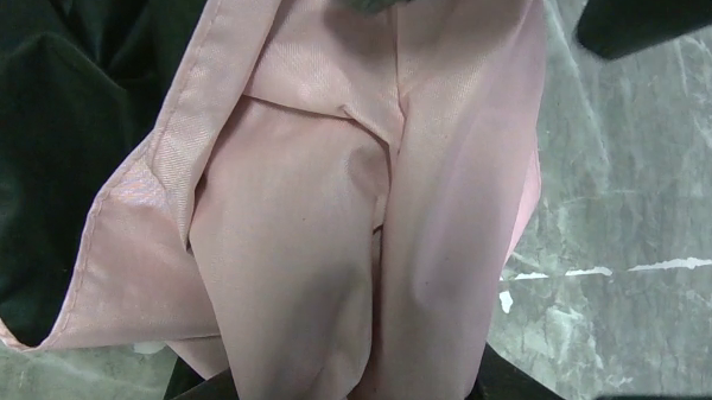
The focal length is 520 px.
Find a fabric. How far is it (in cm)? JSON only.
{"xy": [306, 217], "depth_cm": 8.0}
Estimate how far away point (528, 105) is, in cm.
9.0
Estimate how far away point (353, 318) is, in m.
0.08
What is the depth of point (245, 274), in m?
0.08
